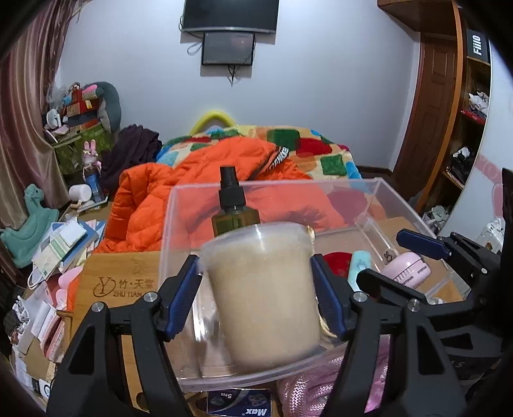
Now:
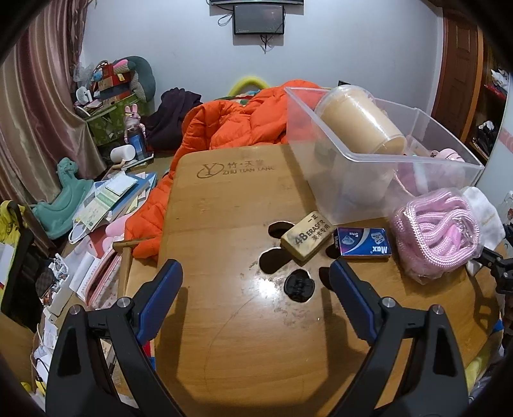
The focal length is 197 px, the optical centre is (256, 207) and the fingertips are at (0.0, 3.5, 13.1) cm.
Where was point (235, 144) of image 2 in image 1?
[144, 236]
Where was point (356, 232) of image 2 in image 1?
[230, 393]
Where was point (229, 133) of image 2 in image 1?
[141, 219]
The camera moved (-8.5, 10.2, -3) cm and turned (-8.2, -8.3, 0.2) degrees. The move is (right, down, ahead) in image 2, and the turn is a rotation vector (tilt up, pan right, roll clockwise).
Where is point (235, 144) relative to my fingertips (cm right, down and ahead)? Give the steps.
In image 1: (144, 236)
Lens distortion: too large to triangulate
Depth by eye ~ 28.8 cm
Right of the camera ~ -3.2 cm
Down from the camera ~ -9.5 cm
Offset = (right, down, depth) - fingertips = (-3.2, -9.5, 28.8) - (0.0, 3.5, 13.1) = (-3.2, -13.0, 15.7) cm
Between the fingers? no
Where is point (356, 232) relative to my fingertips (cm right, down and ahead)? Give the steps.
In image 1: (230, 393)
Lens distortion: too large to triangulate
Depth by eye ~ 14.6 cm
Right of the camera ~ 8.2 cm
Down from the camera ~ 2.0 cm
Offset = (right, down, depth) - fingertips = (8.2, 2.0, 14.6) - (0.0, 3.5, 13.1) = (8.2, -1.5, 1.5) cm
Between the fingers? no
